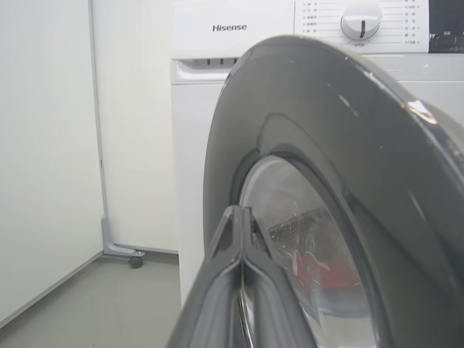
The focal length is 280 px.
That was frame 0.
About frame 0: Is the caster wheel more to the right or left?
left
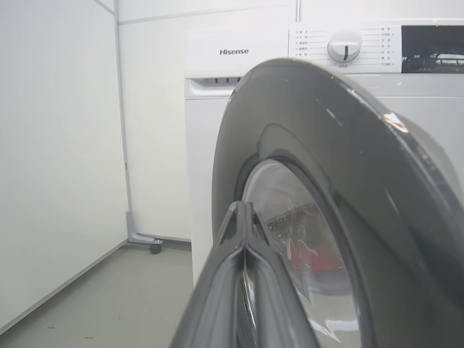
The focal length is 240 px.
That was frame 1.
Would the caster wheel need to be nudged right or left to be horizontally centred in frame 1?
right
